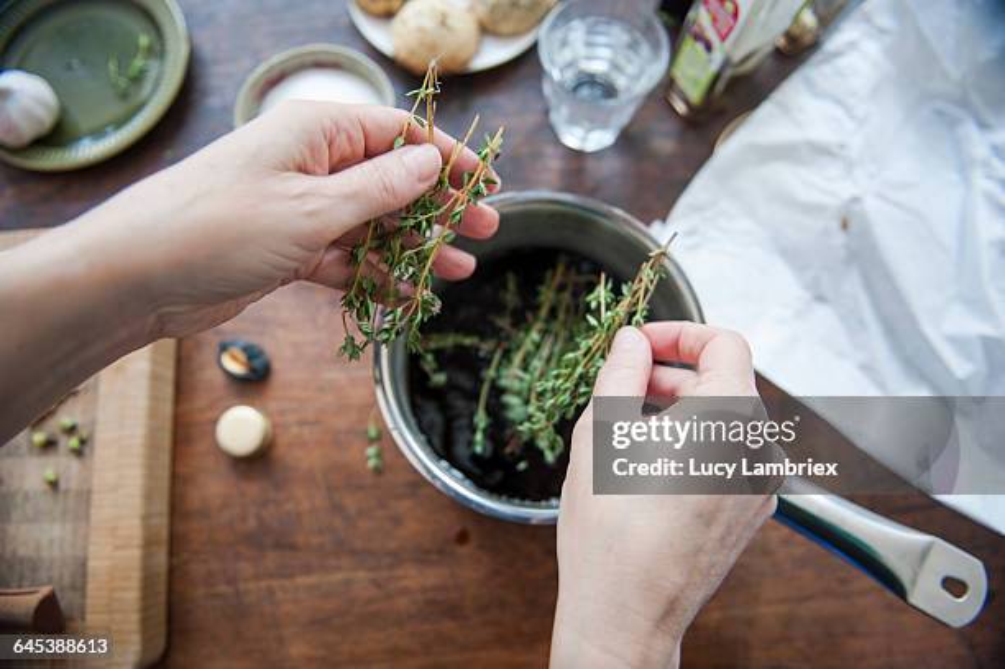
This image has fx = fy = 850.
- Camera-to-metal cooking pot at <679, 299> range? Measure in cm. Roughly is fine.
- It's roughly 47 centimeters from the lens.
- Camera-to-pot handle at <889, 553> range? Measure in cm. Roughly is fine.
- It's roughly 42 centimeters from the lens.
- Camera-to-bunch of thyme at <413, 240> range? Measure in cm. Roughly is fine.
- It's roughly 45 centimeters from the lens.
